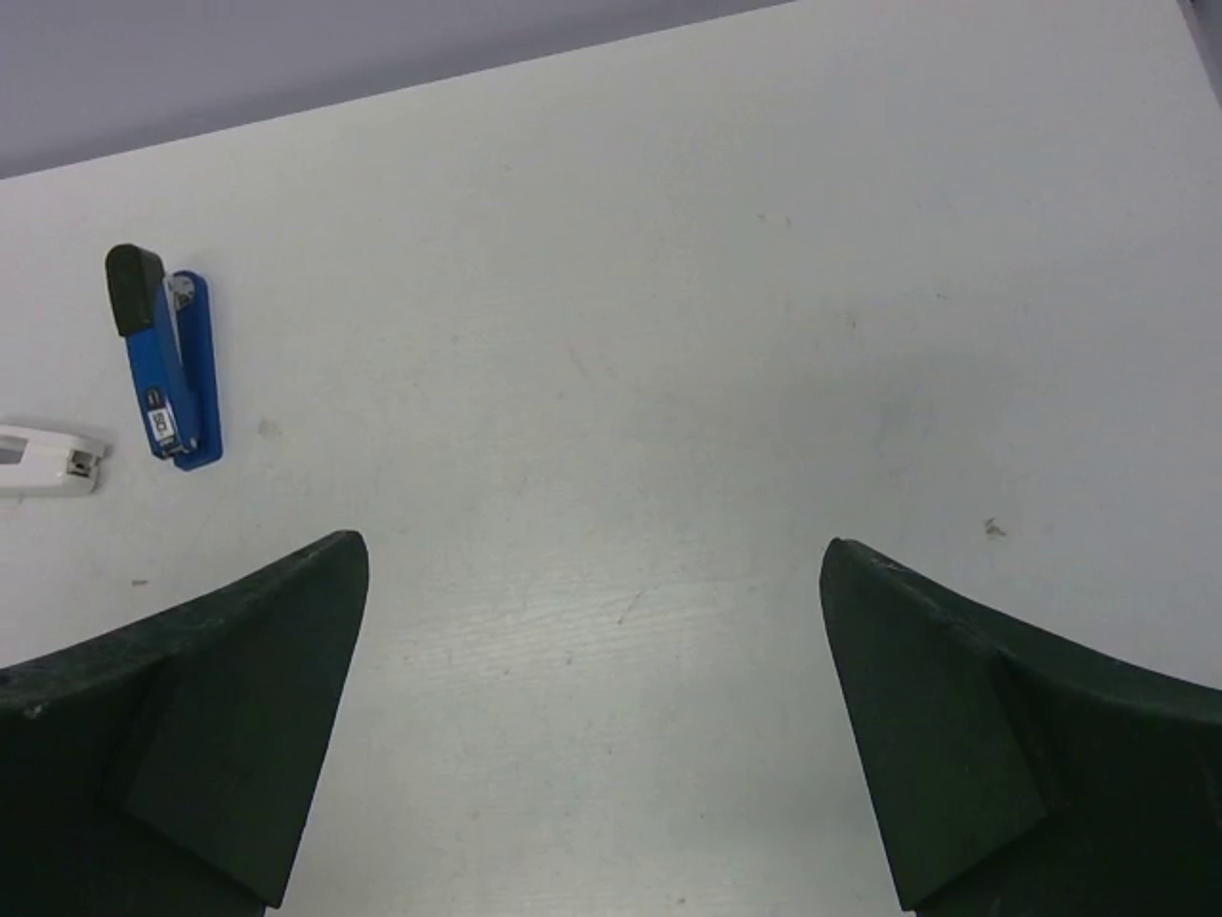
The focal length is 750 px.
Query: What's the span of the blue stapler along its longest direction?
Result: approx. 14.6 cm
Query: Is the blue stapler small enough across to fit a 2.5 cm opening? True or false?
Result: false
